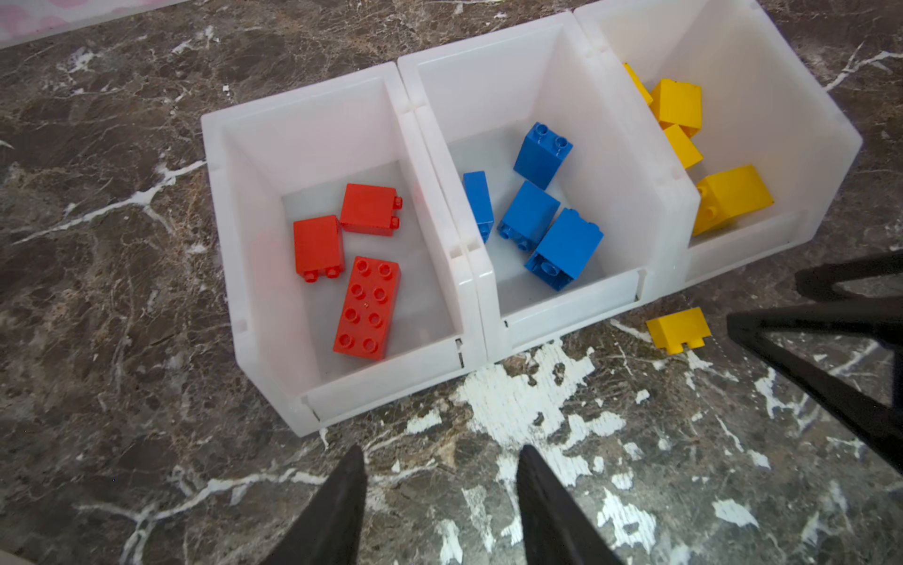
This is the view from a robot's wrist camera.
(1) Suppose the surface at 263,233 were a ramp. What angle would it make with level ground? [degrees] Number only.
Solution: 89
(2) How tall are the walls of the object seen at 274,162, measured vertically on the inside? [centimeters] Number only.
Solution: 7.7
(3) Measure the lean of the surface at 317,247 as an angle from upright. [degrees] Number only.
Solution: 89
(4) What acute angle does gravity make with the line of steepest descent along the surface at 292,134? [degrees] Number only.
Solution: 1
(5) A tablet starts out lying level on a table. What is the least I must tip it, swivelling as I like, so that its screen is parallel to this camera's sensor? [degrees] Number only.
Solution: 16
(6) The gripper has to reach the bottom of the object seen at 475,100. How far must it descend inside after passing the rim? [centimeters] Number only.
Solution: 7.7
